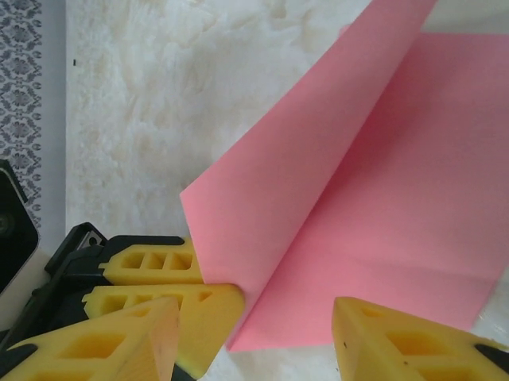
**Question:** Relative to my fingertips, how far to the side is the paper @ <403, 232>?
**Answer:** right: 5.9 centimeters

**Question:** Camera distance of the paper @ <403, 232>?
**Answer:** approximately 12.4 centimeters

